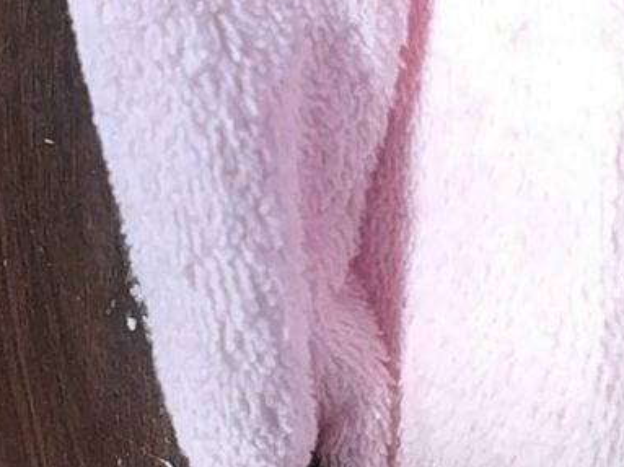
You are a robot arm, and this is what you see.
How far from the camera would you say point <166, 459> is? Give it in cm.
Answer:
About 12.6 cm from the camera.
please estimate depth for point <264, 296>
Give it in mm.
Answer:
I'd estimate 65 mm.
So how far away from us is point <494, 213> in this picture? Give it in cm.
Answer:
About 6.6 cm.
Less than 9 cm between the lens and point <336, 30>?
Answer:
Yes.
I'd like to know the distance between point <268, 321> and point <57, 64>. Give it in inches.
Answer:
Just about 3.6 in.
